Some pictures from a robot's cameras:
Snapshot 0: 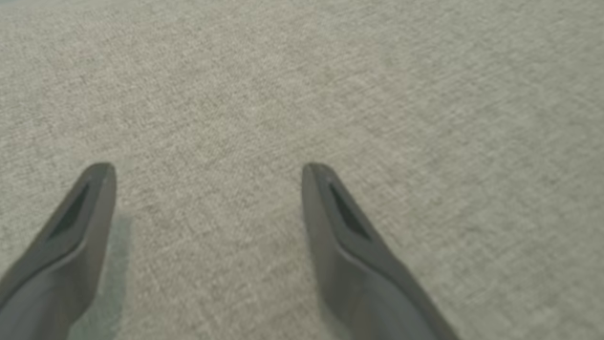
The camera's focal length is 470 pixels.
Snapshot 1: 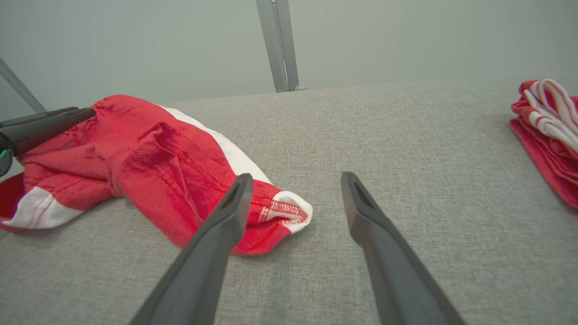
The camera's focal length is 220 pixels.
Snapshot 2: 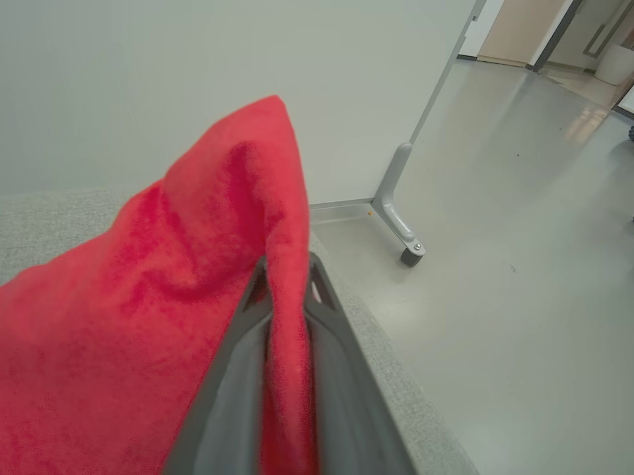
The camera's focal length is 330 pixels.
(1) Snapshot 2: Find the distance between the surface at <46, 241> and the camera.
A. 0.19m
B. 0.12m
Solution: A. 0.19m
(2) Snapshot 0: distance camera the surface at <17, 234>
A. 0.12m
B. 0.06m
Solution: A. 0.12m
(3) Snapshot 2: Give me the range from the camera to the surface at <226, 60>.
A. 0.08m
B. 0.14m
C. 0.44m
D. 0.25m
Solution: C. 0.44m
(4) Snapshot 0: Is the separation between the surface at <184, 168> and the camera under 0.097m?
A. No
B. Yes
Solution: A. No
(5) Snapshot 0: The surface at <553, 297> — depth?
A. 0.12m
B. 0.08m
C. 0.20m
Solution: A. 0.12m
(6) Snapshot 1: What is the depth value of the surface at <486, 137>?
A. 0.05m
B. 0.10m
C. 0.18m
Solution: C. 0.18m
